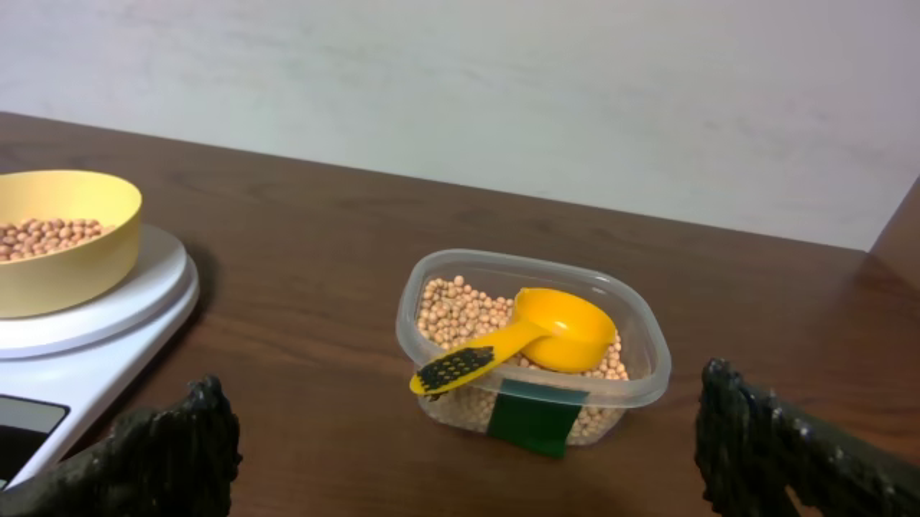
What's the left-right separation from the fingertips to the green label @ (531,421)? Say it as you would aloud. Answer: right: four centimetres
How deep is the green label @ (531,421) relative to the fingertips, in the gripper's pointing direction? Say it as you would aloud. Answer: thirteen centimetres
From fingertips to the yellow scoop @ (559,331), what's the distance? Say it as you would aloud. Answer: twenty centimetres
